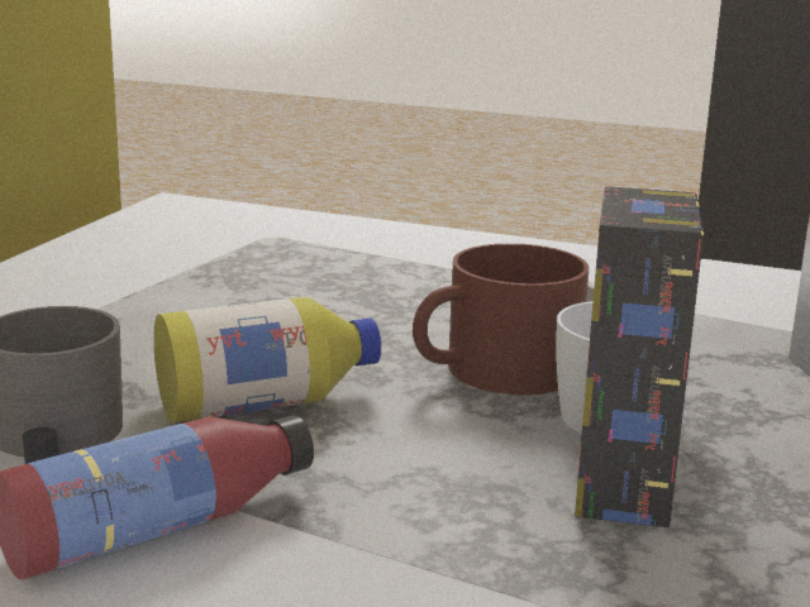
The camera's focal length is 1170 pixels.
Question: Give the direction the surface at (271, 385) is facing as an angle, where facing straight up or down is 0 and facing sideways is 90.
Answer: 79°

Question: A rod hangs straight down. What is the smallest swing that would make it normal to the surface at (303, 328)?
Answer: 43°

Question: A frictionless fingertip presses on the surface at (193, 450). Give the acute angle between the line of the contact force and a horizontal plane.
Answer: 55°

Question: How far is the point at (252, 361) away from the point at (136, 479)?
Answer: 149mm

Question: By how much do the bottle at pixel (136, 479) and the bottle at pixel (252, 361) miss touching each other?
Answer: 60mm

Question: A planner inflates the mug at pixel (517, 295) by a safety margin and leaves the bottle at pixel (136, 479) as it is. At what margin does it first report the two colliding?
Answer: 138mm

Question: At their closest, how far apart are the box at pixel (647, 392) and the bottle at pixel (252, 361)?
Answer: 139mm

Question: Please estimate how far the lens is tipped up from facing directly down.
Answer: 70°

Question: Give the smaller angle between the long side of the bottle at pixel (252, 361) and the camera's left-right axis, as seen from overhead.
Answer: 23°

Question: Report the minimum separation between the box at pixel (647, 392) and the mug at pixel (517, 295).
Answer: 80mm

